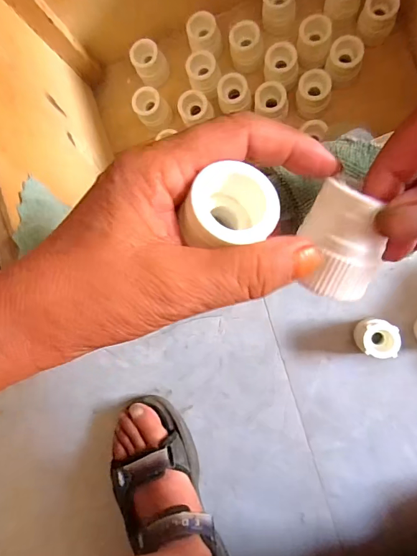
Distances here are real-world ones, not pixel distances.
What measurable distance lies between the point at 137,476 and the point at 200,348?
0.512 feet

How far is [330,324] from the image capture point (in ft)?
1.523

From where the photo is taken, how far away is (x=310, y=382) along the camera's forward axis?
1.538 ft

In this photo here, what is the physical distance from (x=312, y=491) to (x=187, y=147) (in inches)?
18.07

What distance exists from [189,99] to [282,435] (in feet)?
1.328

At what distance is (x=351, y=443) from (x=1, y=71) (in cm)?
49.8

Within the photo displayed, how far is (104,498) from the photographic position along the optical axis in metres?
0.510

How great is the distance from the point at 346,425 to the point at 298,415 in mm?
54

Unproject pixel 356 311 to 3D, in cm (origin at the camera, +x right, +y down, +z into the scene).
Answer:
(16.9, 3.9, 45.8)

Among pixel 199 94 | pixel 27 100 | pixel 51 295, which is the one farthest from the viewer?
pixel 199 94

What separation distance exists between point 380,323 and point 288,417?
0.154m

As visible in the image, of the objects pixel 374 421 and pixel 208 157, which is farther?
pixel 374 421

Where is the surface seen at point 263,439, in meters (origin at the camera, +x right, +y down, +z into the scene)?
(0.066, 0.193, 0.479)

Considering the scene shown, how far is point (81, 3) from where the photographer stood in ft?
1.341

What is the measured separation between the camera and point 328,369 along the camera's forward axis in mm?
464

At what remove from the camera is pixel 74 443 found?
525 millimetres

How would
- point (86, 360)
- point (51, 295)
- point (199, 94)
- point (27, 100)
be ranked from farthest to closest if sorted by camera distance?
1. point (86, 360)
2. point (199, 94)
3. point (27, 100)
4. point (51, 295)

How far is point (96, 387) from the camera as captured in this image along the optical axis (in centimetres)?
52.3

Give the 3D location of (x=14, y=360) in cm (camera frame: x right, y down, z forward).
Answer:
(-6.4, 2.7, 13.2)

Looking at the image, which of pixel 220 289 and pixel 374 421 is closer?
pixel 220 289

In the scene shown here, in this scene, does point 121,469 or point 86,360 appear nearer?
point 121,469

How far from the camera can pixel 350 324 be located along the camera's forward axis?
1.512ft

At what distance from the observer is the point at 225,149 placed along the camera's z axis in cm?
14.9
